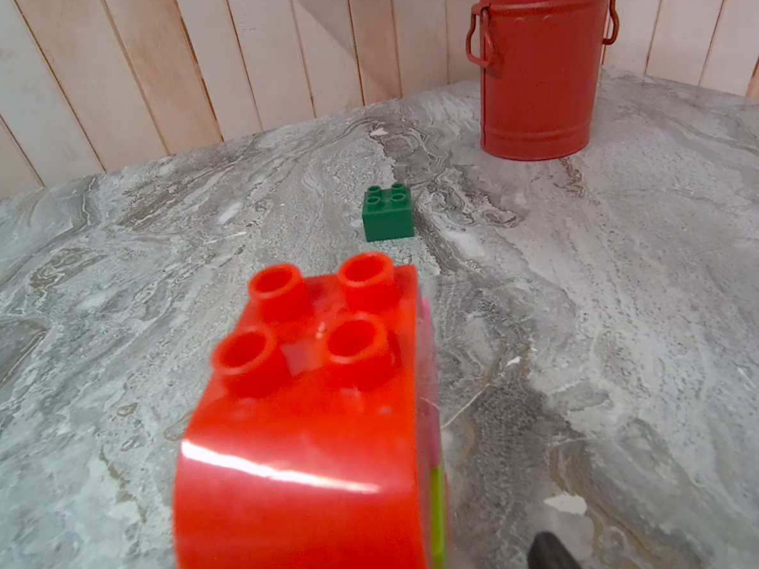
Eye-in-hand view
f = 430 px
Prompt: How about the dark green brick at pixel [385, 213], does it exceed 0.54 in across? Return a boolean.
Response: true

